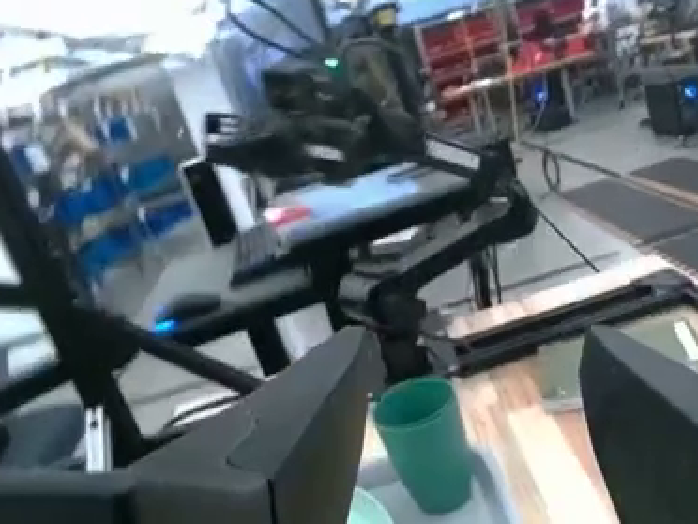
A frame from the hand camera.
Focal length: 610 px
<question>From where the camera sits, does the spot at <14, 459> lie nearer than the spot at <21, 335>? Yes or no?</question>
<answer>Yes</answer>
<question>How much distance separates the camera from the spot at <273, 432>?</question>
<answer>Roughly 6.9 cm</answer>
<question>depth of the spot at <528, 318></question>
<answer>Roughly 82.8 cm</answer>
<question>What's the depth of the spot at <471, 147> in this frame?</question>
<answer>Roughly 80.0 cm</answer>
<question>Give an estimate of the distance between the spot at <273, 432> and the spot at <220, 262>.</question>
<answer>Roughly 135.1 cm</answer>
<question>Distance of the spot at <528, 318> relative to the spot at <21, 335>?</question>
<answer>Roughly 139.6 cm</answer>
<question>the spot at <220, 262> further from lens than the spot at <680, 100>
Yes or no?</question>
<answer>No</answer>
